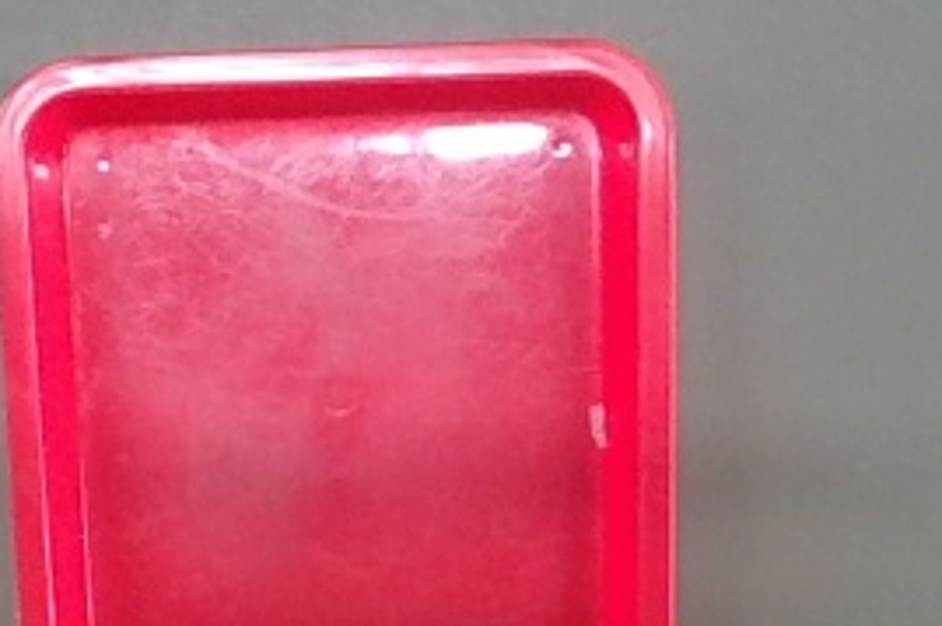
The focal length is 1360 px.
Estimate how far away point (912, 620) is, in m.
0.573
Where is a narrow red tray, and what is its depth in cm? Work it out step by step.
Position in the image: (341, 299)
Opposite edges: (13, 461), (671, 450)
Span in the image = √((671 - 13)² + (461 - 450)²) = 658 px
True span ≈ 26.4 cm
Distance = focal length × true span / span in the image = 1360 × 26.4 / 658 = 54.6 cm
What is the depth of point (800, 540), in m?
0.569
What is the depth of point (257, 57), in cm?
53.0
